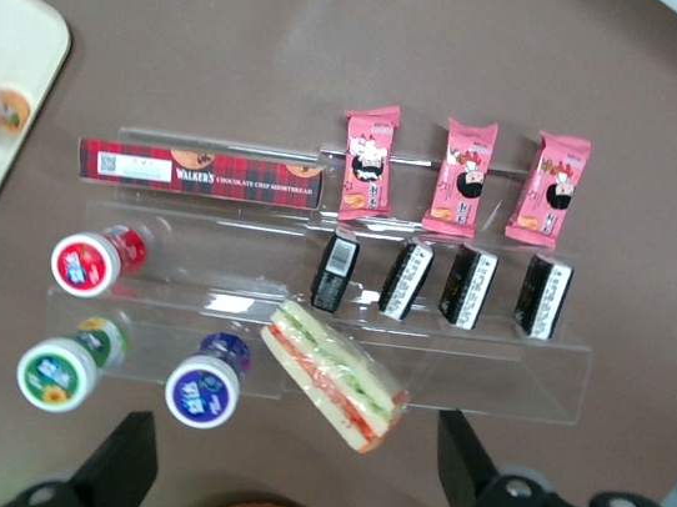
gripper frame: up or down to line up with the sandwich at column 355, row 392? It's down in the gripper's frame.
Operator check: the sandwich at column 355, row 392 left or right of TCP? Looks like right.
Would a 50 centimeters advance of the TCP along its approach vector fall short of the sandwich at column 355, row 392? no
